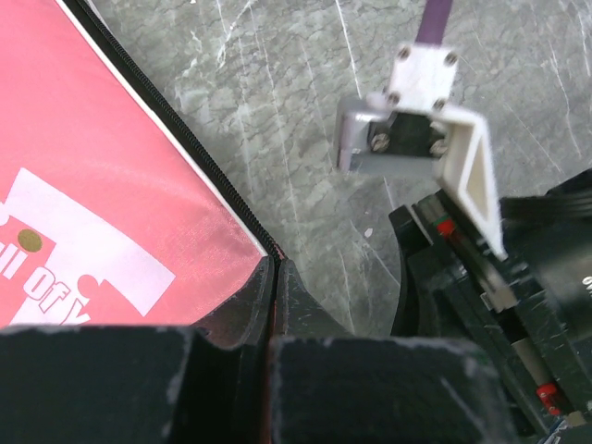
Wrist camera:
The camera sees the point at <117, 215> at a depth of 0.205 meters.
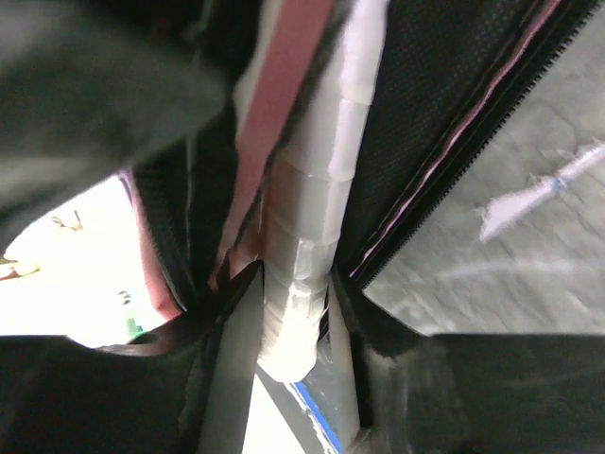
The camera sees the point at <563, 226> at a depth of 0.087 meters.
